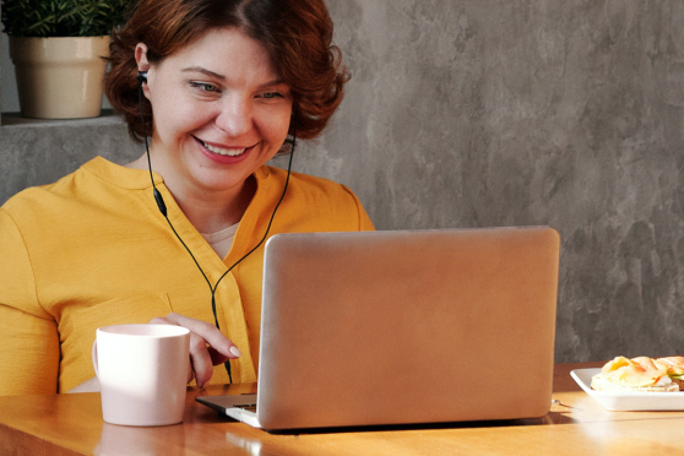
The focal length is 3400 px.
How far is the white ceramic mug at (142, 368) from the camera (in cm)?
341.5
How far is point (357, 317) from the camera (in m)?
3.399
